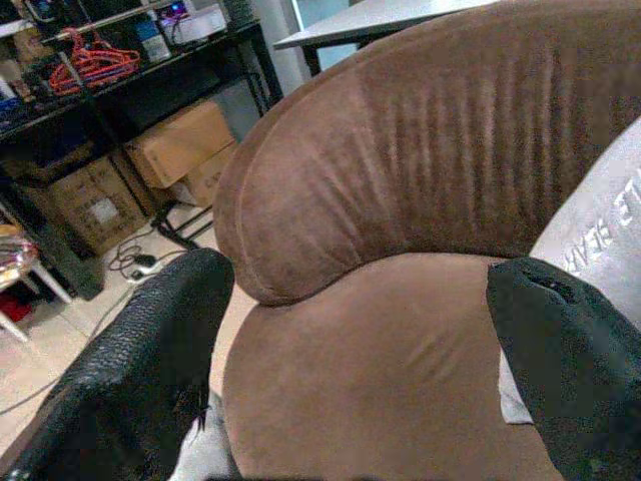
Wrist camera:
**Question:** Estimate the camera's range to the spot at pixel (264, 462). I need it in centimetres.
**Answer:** 51.5 centimeters

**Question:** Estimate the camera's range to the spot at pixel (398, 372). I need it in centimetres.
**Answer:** 53.1 centimeters

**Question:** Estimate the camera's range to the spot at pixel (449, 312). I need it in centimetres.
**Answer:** 60.1 centimeters

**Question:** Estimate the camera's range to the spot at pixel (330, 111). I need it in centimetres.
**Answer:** 69.3 centimeters

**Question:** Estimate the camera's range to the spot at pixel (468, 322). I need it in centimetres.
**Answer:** 57.5 centimeters

